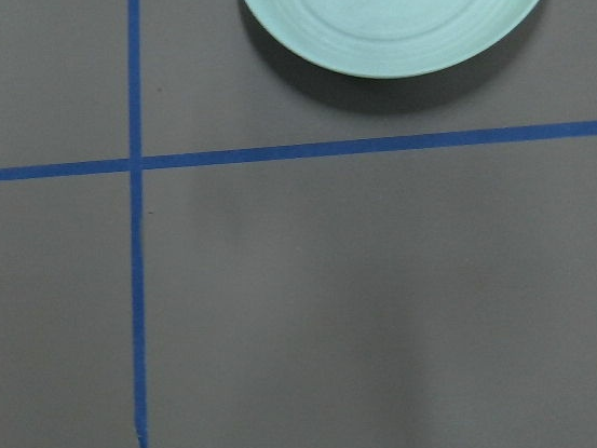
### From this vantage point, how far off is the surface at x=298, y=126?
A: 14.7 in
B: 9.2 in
A

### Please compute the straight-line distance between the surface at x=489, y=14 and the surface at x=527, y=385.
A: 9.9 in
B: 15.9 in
A

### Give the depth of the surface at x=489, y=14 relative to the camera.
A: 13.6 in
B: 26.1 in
A

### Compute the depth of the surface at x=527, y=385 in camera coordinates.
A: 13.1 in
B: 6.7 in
A

